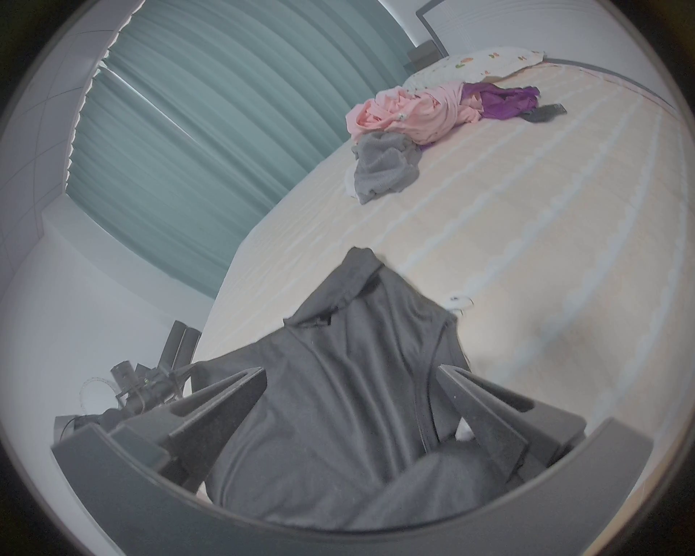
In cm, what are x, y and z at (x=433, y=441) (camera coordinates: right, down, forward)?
(6.7, 12.7, 10.8)

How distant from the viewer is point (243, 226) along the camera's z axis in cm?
160.5

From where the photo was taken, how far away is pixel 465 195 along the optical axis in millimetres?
217

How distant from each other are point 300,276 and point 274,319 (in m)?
0.102

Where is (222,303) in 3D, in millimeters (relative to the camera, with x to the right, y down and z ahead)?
(-578, 118, 769)

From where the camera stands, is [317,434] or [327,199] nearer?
[317,434]

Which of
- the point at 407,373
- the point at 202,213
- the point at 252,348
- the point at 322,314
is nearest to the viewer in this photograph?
the point at 407,373

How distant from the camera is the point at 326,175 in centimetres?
74.7

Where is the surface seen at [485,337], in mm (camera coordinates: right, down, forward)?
(116, 50, 131)

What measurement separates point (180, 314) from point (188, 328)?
0.201m

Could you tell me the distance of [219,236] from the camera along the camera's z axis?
164.4 cm

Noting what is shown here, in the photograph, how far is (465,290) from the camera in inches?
6.42

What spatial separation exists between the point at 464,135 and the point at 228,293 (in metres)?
0.994

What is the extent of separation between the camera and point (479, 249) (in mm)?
171

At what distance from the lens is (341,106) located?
1054 mm

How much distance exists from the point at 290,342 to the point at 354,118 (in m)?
0.460

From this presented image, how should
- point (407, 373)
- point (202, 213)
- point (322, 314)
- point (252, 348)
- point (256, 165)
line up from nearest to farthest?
point (407, 373) < point (322, 314) < point (252, 348) < point (256, 165) < point (202, 213)

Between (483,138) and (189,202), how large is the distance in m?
2.063

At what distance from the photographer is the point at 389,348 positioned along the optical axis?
0.177 m

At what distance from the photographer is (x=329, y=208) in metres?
0.487

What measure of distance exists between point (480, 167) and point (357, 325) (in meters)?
0.295

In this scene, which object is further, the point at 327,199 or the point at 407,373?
the point at 327,199

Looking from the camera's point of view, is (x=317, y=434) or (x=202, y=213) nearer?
(x=317, y=434)
